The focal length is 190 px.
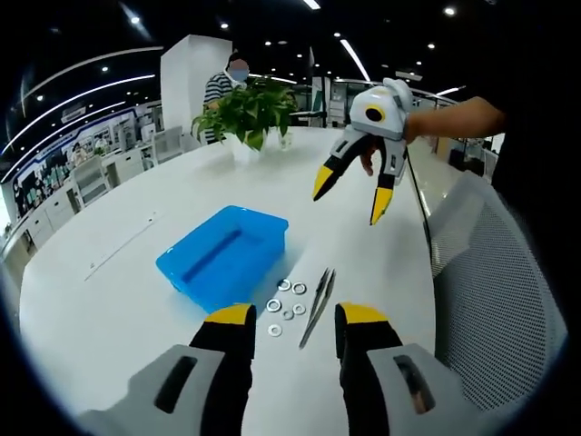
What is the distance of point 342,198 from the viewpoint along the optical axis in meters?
0.46

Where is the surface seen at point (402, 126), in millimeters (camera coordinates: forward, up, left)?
(203, 122, -143)

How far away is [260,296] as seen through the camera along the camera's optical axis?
0.756 feet

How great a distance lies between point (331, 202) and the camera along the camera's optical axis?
0.44 m

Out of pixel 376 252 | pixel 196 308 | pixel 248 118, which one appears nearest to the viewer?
pixel 196 308

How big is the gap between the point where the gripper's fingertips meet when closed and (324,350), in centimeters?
10.2

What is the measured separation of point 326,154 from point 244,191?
1.524ft

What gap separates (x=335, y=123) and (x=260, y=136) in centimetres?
610.4

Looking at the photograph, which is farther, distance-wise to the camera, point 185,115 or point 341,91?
point 341,91

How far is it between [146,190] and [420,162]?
4757mm

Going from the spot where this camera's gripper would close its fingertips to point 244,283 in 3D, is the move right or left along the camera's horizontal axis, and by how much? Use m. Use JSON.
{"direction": "left", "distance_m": 0.063}

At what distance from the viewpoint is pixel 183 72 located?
2028mm

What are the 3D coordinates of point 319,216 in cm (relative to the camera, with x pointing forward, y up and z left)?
(38.8, 0.4, -5.0)

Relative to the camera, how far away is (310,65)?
1493mm

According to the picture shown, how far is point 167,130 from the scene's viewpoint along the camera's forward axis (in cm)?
191.4

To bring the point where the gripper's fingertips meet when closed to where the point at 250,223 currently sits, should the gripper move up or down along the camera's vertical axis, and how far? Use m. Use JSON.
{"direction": "up", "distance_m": 0.050}

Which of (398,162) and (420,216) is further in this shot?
(420,216)

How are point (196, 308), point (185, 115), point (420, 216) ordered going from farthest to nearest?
point (185, 115) → point (420, 216) → point (196, 308)

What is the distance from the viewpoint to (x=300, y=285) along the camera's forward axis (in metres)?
0.25

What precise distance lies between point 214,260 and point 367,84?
6.70 meters

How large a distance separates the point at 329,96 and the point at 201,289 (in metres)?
6.72

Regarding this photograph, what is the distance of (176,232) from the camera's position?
0.34 meters

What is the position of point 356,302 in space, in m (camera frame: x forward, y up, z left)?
(0.220, -0.106, -0.079)

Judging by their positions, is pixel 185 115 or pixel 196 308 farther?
pixel 185 115

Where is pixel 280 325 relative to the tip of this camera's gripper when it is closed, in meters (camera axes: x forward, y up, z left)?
(0.080, -0.064, 0.019)

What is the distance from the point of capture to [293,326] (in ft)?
0.64

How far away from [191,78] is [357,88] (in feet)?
16.41
